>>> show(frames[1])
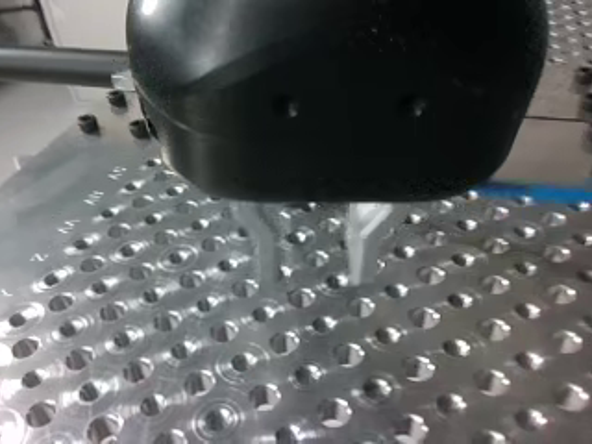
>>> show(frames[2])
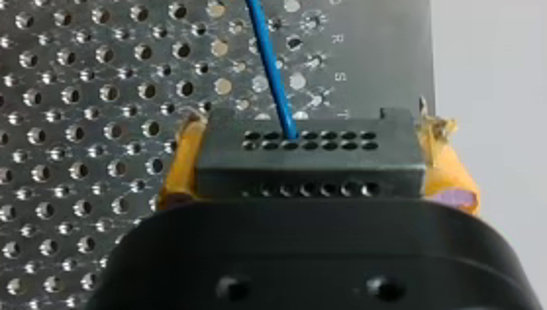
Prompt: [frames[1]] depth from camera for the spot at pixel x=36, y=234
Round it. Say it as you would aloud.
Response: twenty-two centimetres

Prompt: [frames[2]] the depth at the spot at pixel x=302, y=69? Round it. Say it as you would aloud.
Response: thirty-one centimetres

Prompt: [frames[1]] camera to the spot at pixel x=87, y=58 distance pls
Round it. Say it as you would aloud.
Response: forty-four centimetres

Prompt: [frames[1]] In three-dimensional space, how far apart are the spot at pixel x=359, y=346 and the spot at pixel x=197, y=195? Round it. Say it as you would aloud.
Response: ten centimetres

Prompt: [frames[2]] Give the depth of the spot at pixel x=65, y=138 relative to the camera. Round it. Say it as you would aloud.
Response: thirty-two centimetres

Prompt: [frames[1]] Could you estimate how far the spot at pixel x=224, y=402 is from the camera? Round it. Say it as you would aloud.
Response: sixteen centimetres

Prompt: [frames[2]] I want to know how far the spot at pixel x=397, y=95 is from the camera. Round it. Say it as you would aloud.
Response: thirty-one centimetres

